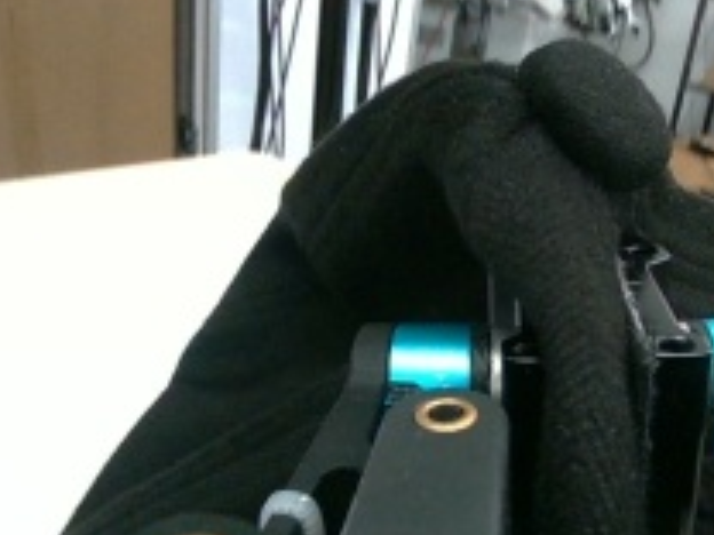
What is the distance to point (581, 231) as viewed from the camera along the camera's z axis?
8.9 cm

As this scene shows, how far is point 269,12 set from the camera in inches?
61.86

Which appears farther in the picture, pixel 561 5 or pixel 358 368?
pixel 561 5

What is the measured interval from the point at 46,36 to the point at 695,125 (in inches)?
104.96

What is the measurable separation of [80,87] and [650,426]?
6.927ft

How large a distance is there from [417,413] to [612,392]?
0.022m

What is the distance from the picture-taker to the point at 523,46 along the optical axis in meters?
3.108

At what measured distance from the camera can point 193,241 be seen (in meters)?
0.561

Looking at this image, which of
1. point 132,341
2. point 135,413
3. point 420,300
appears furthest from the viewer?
point 132,341

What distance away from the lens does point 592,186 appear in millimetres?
97

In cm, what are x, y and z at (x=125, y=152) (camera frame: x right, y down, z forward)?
(-60.5, -30.8, 213.9)

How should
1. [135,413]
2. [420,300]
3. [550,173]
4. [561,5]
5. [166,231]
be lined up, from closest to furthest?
[550,173] < [420,300] < [135,413] < [166,231] < [561,5]

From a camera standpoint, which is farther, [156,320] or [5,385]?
[156,320]

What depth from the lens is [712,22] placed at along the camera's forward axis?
3134mm

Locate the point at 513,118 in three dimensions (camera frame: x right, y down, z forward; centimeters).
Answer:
(2.2, -2.1, 10.1)

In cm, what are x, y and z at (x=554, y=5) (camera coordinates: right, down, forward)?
(80.0, -106.9, 293.6)

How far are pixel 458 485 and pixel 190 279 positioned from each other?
45.4 centimetres

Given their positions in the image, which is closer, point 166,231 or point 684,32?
point 166,231

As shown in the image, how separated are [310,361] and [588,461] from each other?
0.190ft

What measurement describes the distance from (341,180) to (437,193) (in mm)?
17

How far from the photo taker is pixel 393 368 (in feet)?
0.284

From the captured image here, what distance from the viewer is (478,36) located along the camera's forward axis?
3.288 metres

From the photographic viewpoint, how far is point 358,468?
7.3cm
